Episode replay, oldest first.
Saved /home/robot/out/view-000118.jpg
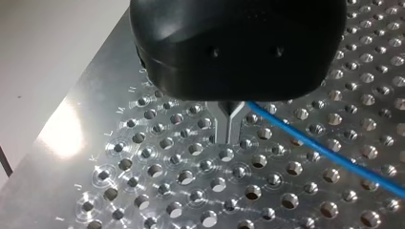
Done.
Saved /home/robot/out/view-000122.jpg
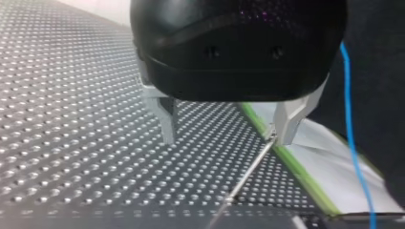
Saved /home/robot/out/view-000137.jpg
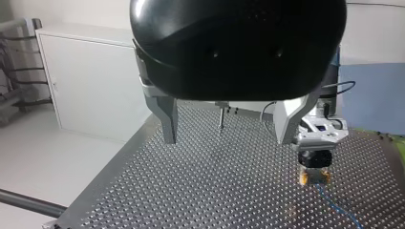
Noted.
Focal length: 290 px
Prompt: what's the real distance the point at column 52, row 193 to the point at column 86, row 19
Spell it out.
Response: one thousand seventy-five millimetres

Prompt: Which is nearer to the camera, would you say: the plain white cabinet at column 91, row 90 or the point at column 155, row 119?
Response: the point at column 155, row 119

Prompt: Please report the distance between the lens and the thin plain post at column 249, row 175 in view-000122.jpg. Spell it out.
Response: three hundred seventy-eight millimetres

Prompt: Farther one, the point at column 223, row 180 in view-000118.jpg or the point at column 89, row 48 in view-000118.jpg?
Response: the point at column 89, row 48 in view-000118.jpg

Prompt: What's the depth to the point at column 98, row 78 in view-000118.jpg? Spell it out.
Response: two hundred thirty-three millimetres

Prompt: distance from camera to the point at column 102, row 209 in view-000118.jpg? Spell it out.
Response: one hundred sixty-nine millimetres

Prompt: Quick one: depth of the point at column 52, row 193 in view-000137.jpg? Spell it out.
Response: one thousand six hundred fifty millimetres

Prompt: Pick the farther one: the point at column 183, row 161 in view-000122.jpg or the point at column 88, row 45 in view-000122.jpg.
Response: the point at column 88, row 45 in view-000122.jpg

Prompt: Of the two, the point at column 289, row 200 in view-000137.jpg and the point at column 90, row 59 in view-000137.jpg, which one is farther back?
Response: the point at column 90, row 59 in view-000137.jpg

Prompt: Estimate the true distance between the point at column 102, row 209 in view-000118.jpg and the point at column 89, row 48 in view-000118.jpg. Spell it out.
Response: one hundred eighty-one millimetres

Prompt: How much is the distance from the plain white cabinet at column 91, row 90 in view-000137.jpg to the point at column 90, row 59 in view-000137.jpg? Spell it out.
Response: two hundred seventeen millimetres

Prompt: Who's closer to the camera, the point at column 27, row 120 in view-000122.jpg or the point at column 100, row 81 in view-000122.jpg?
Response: the point at column 27, row 120 in view-000122.jpg

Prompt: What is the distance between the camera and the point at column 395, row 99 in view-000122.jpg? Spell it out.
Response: eight hundred seventy-six millimetres

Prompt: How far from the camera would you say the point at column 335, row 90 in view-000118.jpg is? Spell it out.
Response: two hundred millimetres

